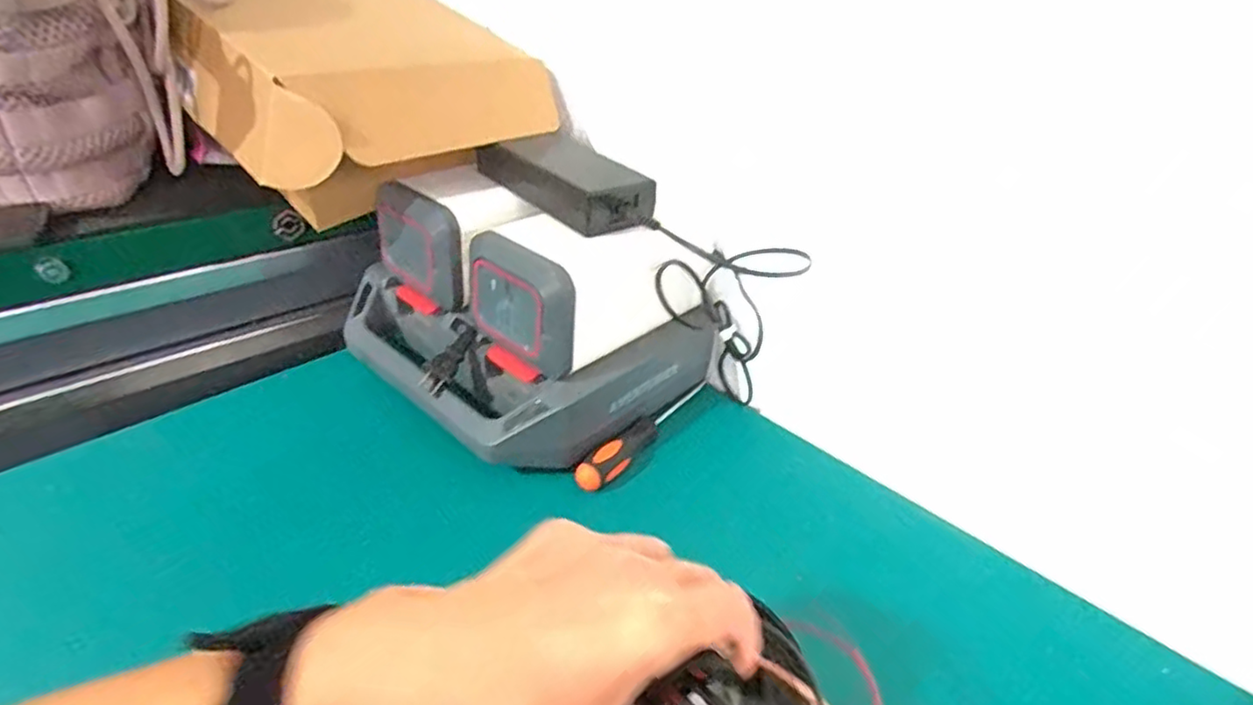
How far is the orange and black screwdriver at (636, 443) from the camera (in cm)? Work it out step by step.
Edge pixels: (582, 490), (703, 383)
Real span across the view ≈ 13.8 cm
Span in the image = √((703 - 582)² + (490 - 383)²) = 162 px
Focal length ≈ 650 px
Depth = focal length · real span / span in the image = 650 · 13.8 / 162 = 55.4 cm
